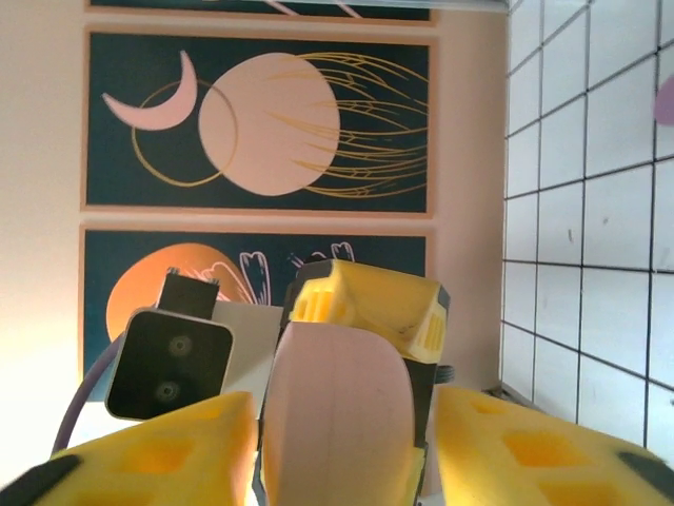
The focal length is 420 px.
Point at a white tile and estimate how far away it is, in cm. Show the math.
Location: (614, 327)
Endpoints: (612, 363), (616, 271)
Span in the image = √((616 - 612)² + (363 - 271)²) = 92 px
Real span ≈ 9.5 cm
Distance = focal length · real span / span in the image = 420 · 9.5 / 92 = 43.4 cm
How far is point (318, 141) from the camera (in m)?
0.75
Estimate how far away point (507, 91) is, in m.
0.68
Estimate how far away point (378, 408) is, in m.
0.08
